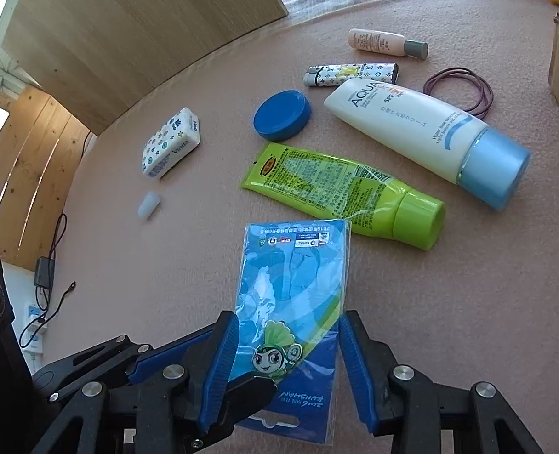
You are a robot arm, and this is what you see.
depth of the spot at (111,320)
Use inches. approximately 11.1 inches
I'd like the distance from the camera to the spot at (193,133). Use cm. approximately 28.1 centimetres
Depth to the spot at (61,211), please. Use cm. approximately 56.9 centimetres
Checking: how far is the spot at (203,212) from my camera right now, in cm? approximately 24.8 centimetres
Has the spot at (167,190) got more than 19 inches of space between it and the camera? no
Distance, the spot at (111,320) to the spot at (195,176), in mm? approximately 197 millimetres
